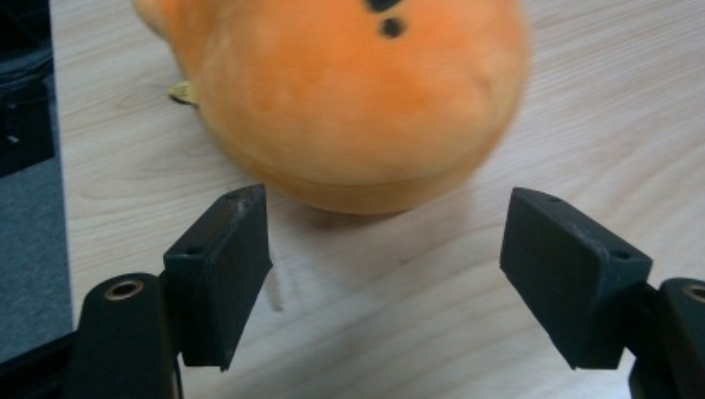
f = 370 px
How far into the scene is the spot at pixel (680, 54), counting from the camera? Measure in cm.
20.1 cm, roughly.
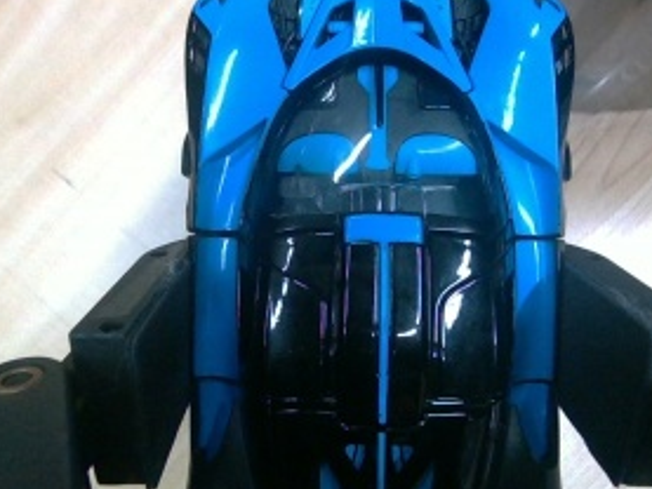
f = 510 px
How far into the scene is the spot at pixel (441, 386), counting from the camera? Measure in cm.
8.0 cm, roughly.
